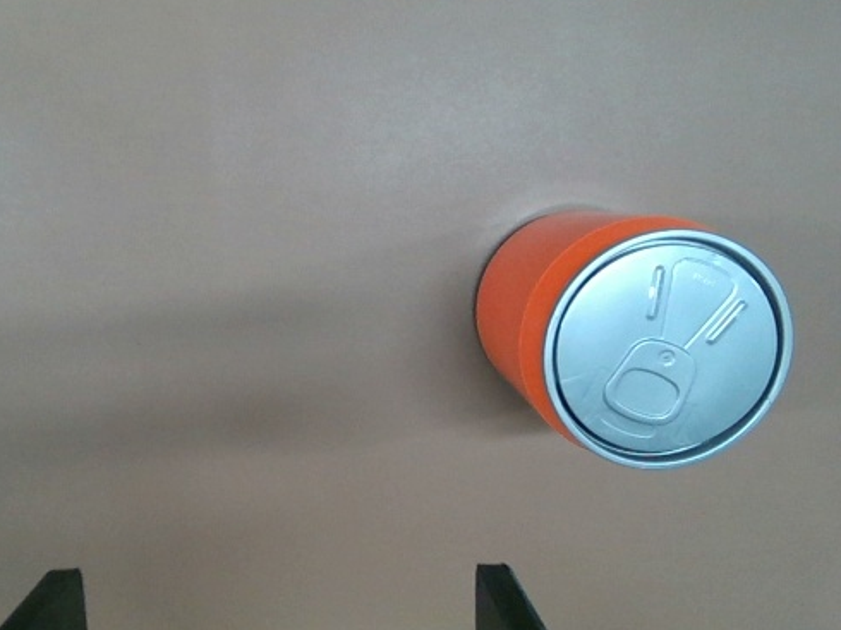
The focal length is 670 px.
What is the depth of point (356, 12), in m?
0.60
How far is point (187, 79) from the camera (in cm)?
61.4
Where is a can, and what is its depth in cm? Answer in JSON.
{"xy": [642, 330], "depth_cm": 44.4}
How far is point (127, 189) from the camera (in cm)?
63.7
